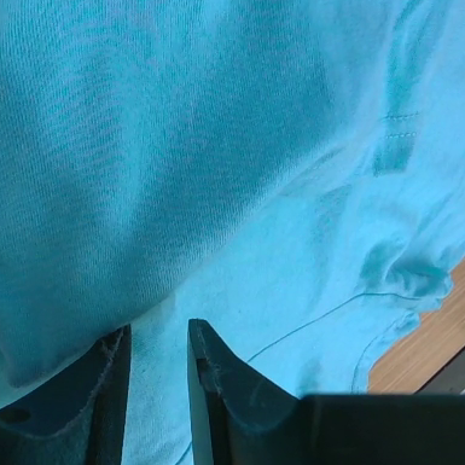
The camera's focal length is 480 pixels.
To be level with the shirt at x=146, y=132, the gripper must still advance 0.016 meters.
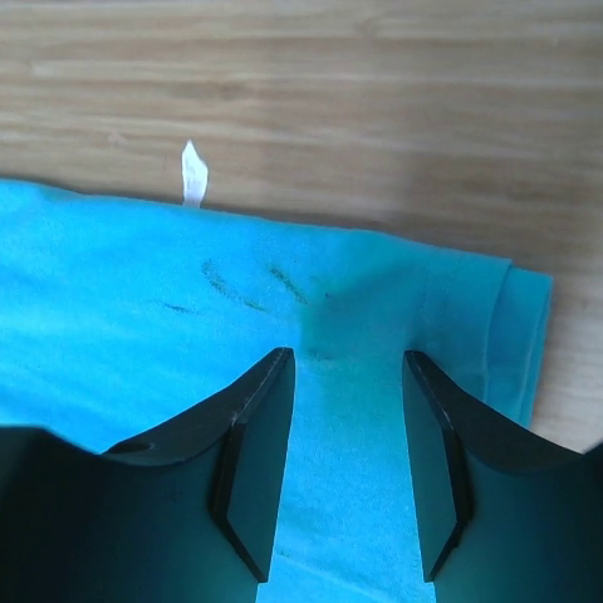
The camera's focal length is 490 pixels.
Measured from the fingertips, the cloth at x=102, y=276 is 0.101 meters away.
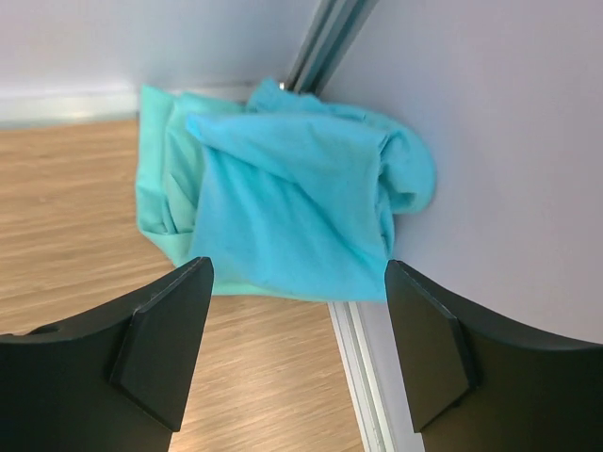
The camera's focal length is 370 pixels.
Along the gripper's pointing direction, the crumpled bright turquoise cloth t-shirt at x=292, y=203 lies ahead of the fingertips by 0.135 meters.
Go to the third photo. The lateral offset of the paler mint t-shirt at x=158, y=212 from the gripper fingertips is 0.125 meters to the left.
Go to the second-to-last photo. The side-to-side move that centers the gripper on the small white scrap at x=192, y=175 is 0.051 meters to the left.
